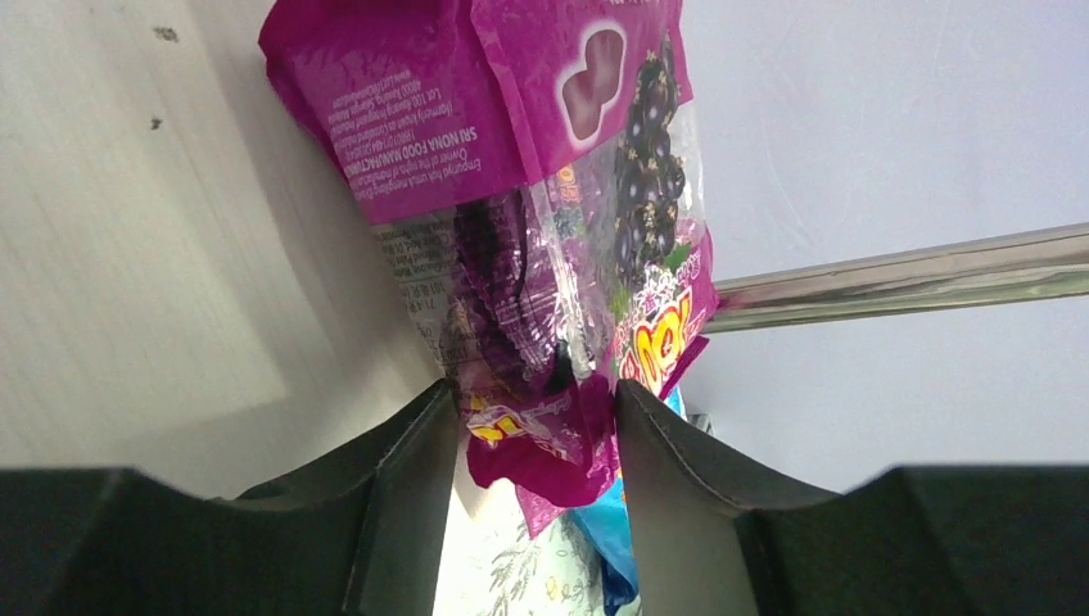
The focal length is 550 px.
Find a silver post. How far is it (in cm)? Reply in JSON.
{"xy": [1026, 266], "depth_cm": 20.8}
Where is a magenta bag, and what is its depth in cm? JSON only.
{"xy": [493, 112], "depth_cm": 11.1}
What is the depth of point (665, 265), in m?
0.185
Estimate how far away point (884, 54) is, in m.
0.496
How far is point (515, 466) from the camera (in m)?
0.157
